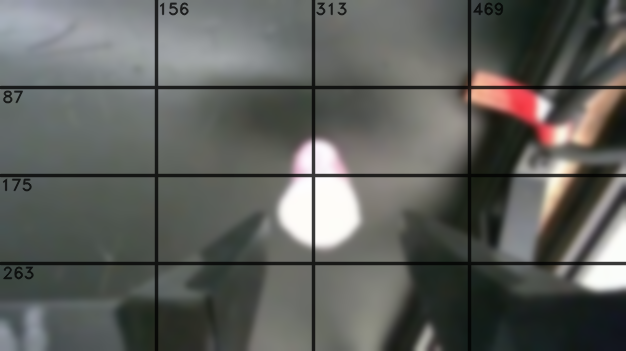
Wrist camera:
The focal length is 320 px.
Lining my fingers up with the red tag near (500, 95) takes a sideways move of 0.08 m right.
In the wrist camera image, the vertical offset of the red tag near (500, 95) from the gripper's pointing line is 0.04 m up.
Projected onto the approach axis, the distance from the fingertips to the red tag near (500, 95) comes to 0.05 m.
